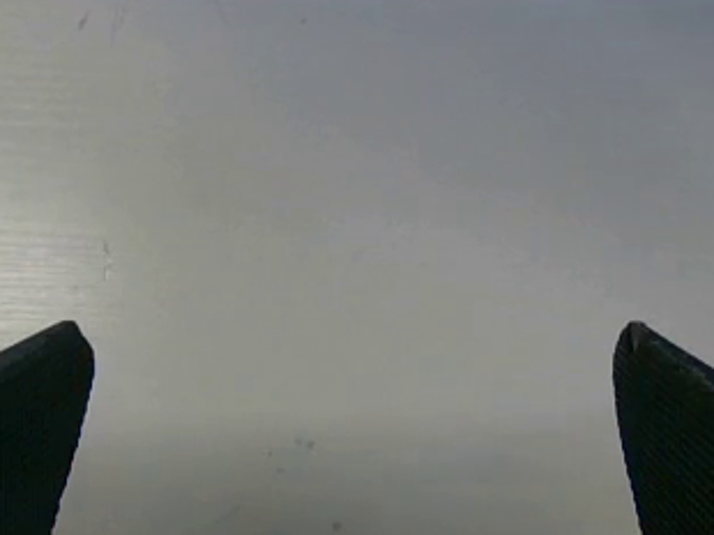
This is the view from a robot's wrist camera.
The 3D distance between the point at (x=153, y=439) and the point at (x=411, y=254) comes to 144 mm.
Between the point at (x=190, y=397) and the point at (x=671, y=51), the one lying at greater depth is the point at (x=671, y=51).
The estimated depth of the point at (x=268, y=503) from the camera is 399 mm.
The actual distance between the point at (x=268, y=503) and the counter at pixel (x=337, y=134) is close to 171 mm.
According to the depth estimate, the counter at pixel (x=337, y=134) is 428 mm from the camera.
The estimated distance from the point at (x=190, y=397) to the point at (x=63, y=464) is 260 mm.
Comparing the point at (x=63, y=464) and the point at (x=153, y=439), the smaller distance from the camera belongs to the point at (x=63, y=464).
